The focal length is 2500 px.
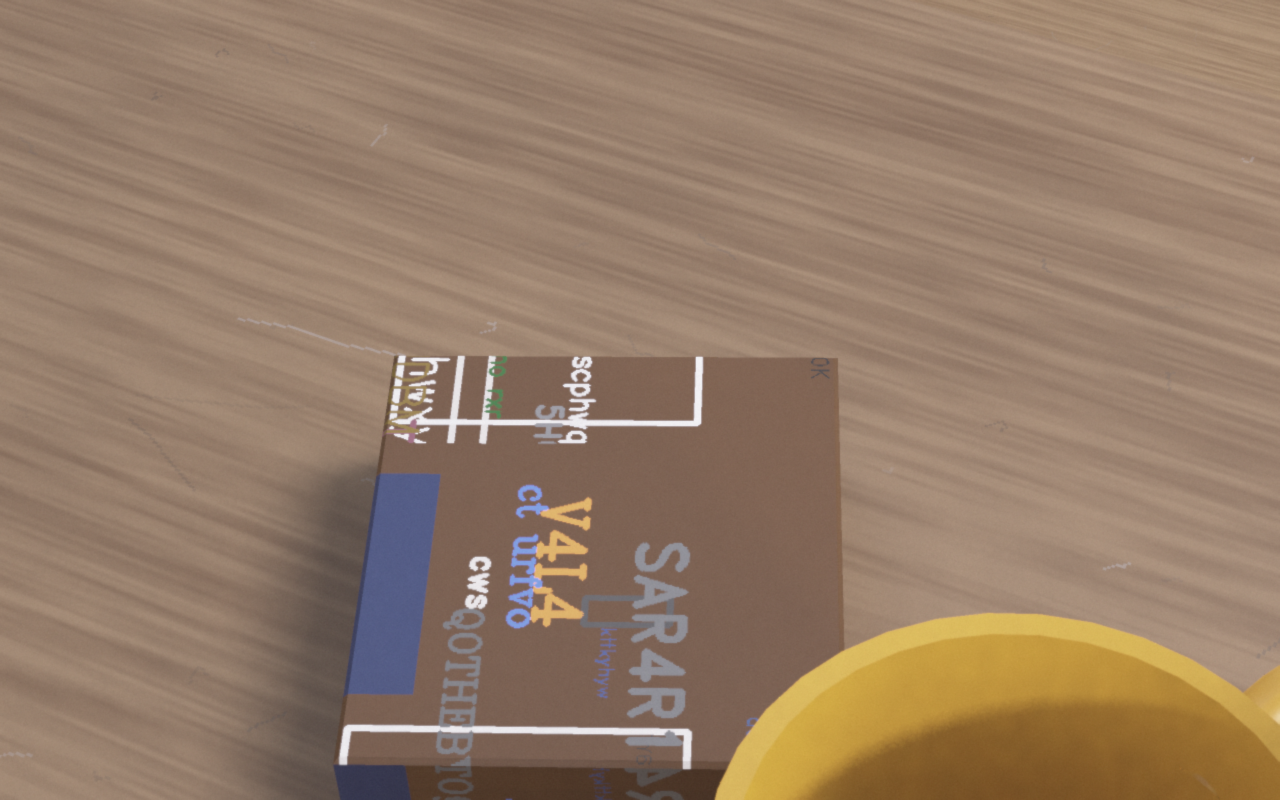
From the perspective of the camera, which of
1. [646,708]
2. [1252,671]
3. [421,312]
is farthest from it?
[421,312]

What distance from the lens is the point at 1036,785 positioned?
11.84 inches

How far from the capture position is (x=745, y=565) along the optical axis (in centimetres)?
37.8

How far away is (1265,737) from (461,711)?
131mm

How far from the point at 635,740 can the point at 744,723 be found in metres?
0.016

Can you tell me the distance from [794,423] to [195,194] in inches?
5.65

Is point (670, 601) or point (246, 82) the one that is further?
point (246, 82)

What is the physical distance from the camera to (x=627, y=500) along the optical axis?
38.8 centimetres

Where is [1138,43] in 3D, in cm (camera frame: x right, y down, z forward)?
(30.2, -21.6, 151.5)

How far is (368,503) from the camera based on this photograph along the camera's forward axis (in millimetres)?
423

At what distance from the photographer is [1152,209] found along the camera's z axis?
46.8 cm

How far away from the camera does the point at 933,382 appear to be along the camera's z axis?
17.27 inches

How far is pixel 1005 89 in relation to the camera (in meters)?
0.494

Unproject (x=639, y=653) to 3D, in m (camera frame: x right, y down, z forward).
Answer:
(0.000, 0.037, 0.367)

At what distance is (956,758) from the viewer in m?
0.297

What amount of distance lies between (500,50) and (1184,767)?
265 millimetres

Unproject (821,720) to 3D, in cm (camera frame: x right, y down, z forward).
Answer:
(2.0, 3.6, 28.0)

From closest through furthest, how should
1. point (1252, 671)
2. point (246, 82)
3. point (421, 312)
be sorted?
point (1252, 671)
point (421, 312)
point (246, 82)

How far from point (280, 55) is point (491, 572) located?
0.169 meters

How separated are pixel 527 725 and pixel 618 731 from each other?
0.043ft

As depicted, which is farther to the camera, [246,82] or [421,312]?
[246,82]

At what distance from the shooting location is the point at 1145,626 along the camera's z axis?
40.0 centimetres

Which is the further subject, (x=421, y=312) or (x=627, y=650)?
(x=421, y=312)
